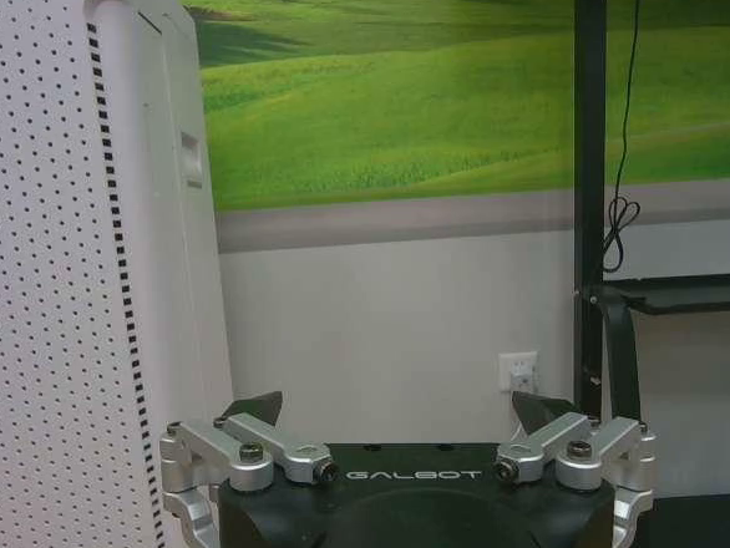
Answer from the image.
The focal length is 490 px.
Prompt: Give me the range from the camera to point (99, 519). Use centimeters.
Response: 55 cm from the camera.

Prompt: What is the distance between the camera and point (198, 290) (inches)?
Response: Estimated at 27 in.

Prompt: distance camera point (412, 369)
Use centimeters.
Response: Depth: 104 cm.

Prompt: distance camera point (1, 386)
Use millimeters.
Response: Point (1, 386) sits about 533 mm away.

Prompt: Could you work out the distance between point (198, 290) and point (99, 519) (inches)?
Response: It's about 12 in.

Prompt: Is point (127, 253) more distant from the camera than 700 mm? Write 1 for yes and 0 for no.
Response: 0

